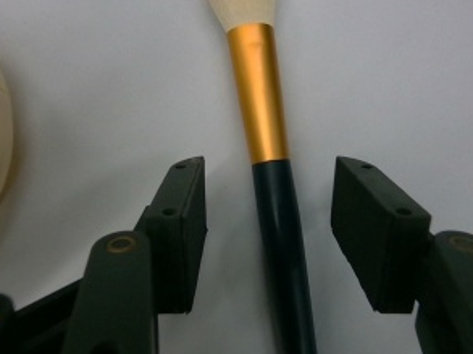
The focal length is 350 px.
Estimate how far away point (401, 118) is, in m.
0.125
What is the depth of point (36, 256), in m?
0.115
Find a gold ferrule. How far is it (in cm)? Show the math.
Location: (251, 36)
Edge pixels: (249, 25), (267, 160)
Apparent size = sqrt((267 - 249)**2 + (160 - 25)**2) = 136 px
Real size ~ 4.4 cm
Depth = focal length * real size / apparent size = 350 * 4.4 / 136 = 11.3 cm
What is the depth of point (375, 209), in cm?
7.5
